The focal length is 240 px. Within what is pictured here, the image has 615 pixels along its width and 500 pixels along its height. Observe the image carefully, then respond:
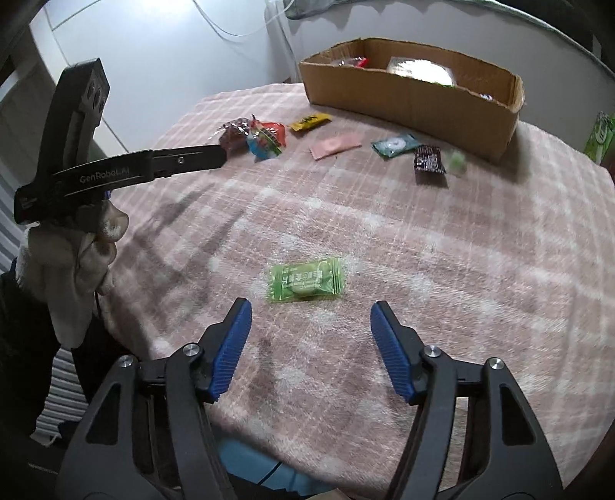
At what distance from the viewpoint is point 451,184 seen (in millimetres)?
167

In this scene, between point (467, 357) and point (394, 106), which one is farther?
point (394, 106)

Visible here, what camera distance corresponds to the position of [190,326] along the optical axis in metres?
0.151

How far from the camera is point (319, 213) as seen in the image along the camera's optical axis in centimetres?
17.9

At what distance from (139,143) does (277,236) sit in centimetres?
42.7

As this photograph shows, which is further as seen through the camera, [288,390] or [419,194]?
[419,194]

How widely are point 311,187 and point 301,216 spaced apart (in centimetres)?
3.2

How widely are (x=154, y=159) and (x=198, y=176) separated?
14.6 cm

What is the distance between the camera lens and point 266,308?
0.483ft

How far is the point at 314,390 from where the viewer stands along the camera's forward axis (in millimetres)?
114

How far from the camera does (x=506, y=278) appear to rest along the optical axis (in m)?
0.115

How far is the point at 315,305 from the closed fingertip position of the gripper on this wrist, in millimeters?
13

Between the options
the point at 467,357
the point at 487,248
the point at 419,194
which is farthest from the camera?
the point at 419,194

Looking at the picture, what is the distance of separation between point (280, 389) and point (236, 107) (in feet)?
1.297

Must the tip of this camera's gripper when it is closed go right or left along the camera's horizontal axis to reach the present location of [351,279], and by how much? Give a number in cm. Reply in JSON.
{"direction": "right", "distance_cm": 2.5}

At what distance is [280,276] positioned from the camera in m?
0.156

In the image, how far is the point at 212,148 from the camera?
15.6 cm

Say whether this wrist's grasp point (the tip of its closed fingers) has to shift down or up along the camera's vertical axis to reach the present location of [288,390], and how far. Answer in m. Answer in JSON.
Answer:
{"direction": "down", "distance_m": 0.048}

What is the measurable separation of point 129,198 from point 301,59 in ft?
2.336

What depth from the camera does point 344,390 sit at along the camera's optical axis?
0.110 meters

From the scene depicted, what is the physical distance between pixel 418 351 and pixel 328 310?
0.069 meters

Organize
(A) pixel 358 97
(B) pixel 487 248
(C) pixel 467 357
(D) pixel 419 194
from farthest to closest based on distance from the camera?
1. (A) pixel 358 97
2. (D) pixel 419 194
3. (B) pixel 487 248
4. (C) pixel 467 357

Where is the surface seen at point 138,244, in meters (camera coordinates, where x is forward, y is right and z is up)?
(0.213, -0.187, -0.002)

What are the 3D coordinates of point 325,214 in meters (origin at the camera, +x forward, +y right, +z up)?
(0.178, 0.013, 0.022)

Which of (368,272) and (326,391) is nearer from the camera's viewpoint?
(326,391)

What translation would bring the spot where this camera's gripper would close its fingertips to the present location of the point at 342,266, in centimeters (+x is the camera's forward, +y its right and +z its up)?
(2.2, 2.1, 2.1)

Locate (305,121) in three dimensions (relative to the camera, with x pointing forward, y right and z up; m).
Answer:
(0.242, -0.003, 0.136)
